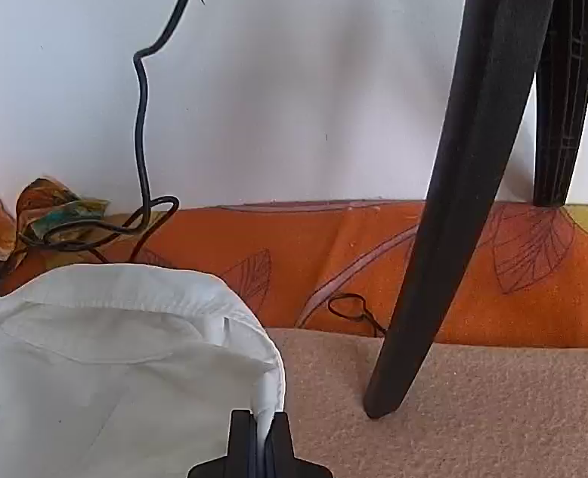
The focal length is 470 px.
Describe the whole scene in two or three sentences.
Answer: A black gripper at the bottom of the view is at the edge of a white piece of fabric that looks like a garment. Dark furniture legs stand on the right, on a beige surface and an orange cloth with a leaf pattern. A black cable hangs down in front of a white wall on the left, near a bunched-up colorful cloth.
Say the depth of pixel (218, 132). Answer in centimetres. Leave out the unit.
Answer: 25.5
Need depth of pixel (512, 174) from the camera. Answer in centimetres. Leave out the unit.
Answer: 20.1
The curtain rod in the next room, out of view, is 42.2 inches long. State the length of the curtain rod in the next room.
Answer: The curtain rod in the next room is 42.2 inches long.
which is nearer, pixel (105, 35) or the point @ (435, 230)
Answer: point @ (435, 230)
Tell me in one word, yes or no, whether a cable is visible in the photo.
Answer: Yes
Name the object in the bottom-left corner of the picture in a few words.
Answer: White fabric, likely a garment
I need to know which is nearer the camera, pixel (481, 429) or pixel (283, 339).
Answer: pixel (481, 429)
